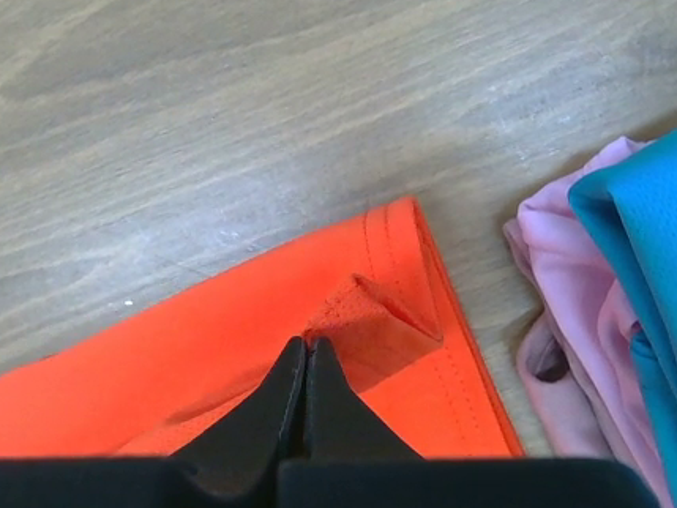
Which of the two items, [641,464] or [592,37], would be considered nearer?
[641,464]

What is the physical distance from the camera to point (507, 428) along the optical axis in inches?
8.56

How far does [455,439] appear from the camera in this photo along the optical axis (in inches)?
8.60

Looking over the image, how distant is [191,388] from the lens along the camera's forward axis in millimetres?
234

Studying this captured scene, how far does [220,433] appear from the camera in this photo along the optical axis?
89 mm

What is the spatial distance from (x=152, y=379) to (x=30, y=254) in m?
0.07

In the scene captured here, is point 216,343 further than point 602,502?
Yes

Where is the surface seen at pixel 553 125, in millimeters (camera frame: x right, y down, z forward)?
(72, -43, 208)

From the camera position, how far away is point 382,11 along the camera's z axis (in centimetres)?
21.1

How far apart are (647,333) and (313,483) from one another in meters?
0.13

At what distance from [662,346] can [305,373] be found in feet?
0.27

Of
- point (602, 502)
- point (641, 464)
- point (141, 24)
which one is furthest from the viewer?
point (141, 24)

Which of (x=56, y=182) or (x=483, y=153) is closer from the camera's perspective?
(x=483, y=153)

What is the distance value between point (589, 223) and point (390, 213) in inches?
2.98

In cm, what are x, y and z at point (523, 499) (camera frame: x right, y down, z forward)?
(1.0, 1.3, 3.2)

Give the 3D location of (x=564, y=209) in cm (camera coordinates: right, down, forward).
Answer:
(6.5, -1.3, 18.0)

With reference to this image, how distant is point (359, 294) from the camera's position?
0.17m

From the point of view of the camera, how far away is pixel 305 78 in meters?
0.22

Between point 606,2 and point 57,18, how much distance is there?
0.632ft

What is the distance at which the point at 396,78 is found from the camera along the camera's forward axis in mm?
213

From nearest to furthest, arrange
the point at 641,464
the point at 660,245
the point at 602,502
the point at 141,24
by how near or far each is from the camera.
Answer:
the point at 602,502 → the point at 660,245 → the point at 641,464 → the point at 141,24

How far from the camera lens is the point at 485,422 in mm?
216

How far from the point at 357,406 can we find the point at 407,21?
0.15 meters
